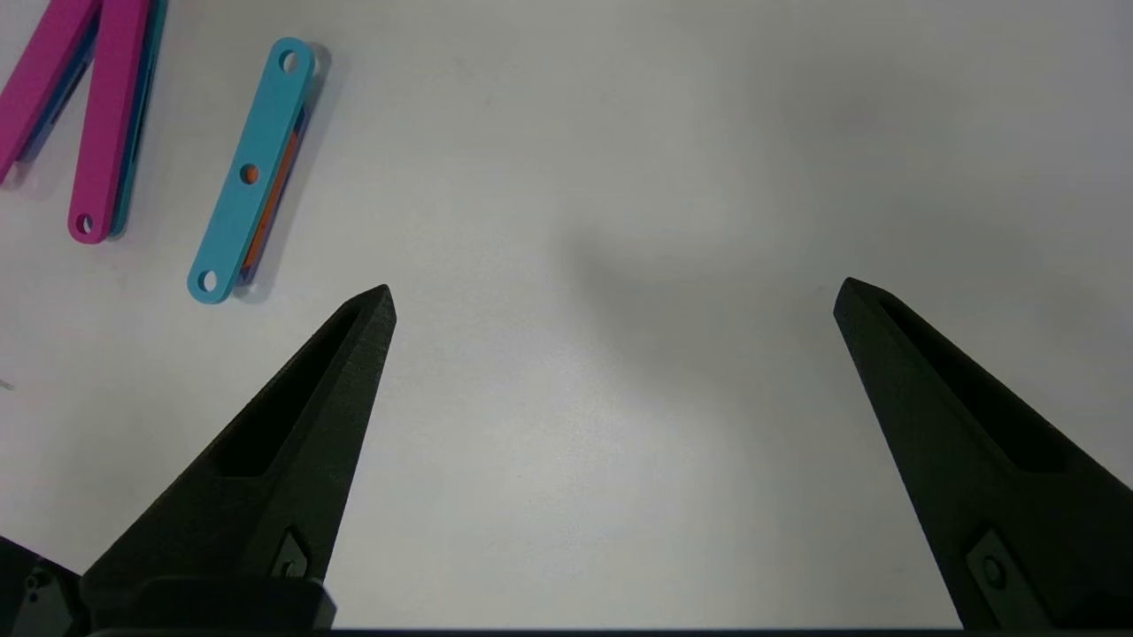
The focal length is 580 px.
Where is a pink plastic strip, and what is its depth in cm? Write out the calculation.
Location: (119, 38)
Opposite edges: (85, 116), (129, 123)
Span in the image = sqrt((129 - 85)^2 + (123 - 116)^2) = 45 px
Real span: about 2.1 cm
Depth = focal length * real span / span in the image = 580 * 2.1 / 45 = 27.1 cm
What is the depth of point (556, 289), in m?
0.232
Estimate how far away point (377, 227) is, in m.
0.246
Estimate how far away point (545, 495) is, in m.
0.234
